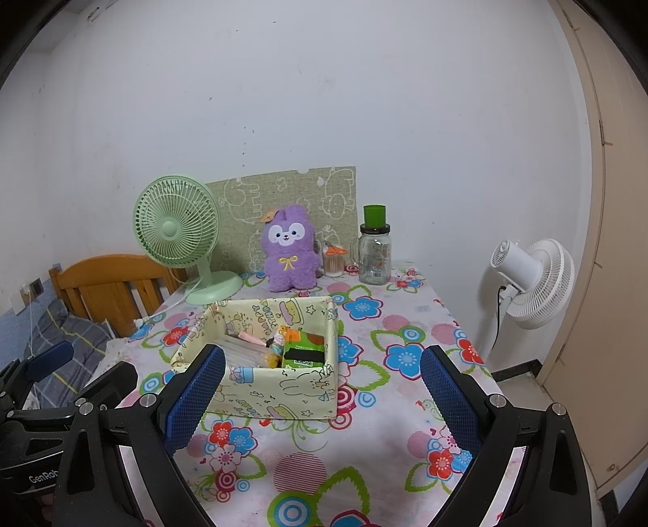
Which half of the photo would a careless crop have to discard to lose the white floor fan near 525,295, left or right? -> Right
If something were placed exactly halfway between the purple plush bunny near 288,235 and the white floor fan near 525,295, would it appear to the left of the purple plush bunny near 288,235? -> No
